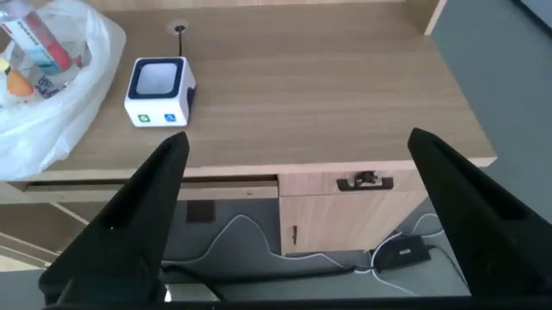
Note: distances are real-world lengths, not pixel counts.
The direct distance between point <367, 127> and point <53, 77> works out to 60.9 cm.
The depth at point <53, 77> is 54.4 cm.
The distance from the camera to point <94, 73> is 48.5 cm.
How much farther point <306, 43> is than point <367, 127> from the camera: 14.1 cm.
